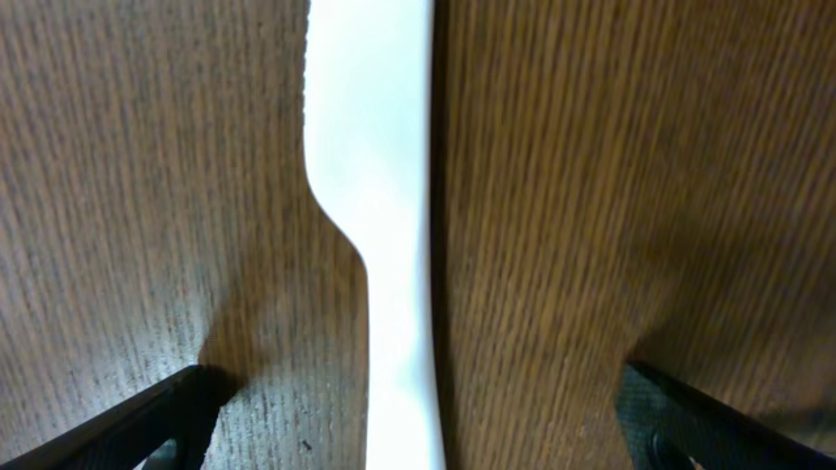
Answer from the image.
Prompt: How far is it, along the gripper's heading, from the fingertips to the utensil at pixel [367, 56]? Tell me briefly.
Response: The utensil at pixel [367, 56]: 1.0 cm.

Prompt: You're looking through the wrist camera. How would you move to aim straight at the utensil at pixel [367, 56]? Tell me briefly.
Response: 0.8 cm left and 6.8 cm up.

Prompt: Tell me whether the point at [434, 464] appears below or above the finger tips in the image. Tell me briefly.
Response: The point at [434, 464] appears below the finger tips in the image.

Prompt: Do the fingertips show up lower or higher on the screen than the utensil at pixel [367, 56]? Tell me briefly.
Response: In the shot, the fingertips appear lower than the utensil at pixel [367, 56].

